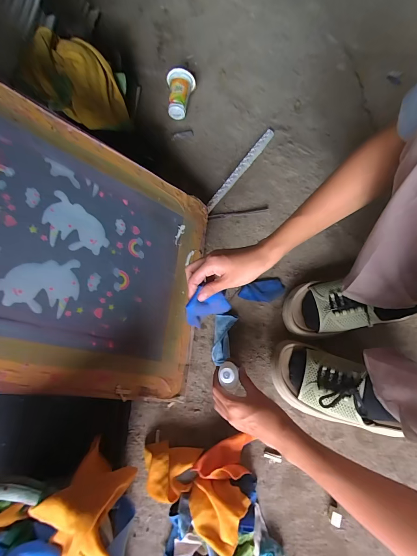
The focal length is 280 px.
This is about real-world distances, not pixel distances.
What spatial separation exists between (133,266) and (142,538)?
0.406m

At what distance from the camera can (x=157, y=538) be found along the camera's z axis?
16.47 inches

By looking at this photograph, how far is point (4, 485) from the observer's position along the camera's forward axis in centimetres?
24.9

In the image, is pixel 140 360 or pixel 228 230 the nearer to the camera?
pixel 140 360

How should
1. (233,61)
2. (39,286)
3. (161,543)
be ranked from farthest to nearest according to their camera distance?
(233,61) > (161,543) > (39,286)

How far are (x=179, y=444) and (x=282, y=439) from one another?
19.0cm

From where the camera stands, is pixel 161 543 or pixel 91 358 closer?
pixel 91 358

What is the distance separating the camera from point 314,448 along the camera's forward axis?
0.327 meters

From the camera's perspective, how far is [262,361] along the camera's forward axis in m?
0.499

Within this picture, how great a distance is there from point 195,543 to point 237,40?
113.5cm

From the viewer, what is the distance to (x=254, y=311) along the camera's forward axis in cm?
53.1

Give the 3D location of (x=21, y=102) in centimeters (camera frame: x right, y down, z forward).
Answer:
(-25.2, -23.6, 37.8)

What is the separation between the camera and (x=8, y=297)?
325mm

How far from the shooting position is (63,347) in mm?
352

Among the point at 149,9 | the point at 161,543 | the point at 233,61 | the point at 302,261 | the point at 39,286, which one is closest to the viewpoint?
the point at 39,286

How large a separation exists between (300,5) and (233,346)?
1105 mm

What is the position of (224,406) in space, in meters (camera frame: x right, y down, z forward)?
(0.022, 0.181, 0.397)

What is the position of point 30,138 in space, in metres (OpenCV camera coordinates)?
(-0.240, -0.188, 0.380)

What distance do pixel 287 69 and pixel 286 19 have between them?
21.8 cm

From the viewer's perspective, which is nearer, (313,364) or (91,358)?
(91,358)

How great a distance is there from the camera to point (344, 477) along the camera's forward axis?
11.54 inches

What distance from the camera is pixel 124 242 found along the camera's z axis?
0.436 meters

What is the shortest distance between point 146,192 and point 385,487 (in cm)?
50.1
